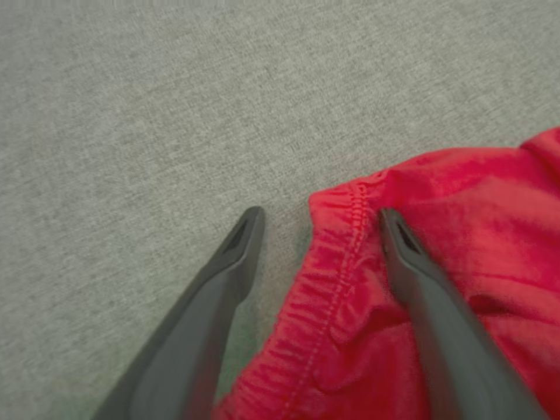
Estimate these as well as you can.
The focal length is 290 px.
**Question:** Depth-wise, which is further back, pixel <432, 312> or pixel <149, 112>?
1) pixel <149, 112>
2) pixel <432, 312>
**Answer:** 1)

**Question:** Estimate how far from the lens pixel <419, 254> is.
1) 2.2 cm
2) 7.8 cm
3) 14.6 cm
4) 4.1 cm
**Answer:** 2)

**Question:** Order pixel <326, 398> and pixel <52, 178> by distance to the camera: which is closest?
1) pixel <52, 178>
2) pixel <326, 398>
**Answer:** 2)

**Question:** Depth check: is pixel <112, 170> in front of pixel <282, 356> from the camera's point of view?
1) Yes
2) No
**Answer:** 2)

**Question:** Estimate the true distance between pixel <326, 398> and pixel <149, 112>.
1) 11.4 cm
2) 16.0 cm
3) 8.1 cm
**Answer:** 1)

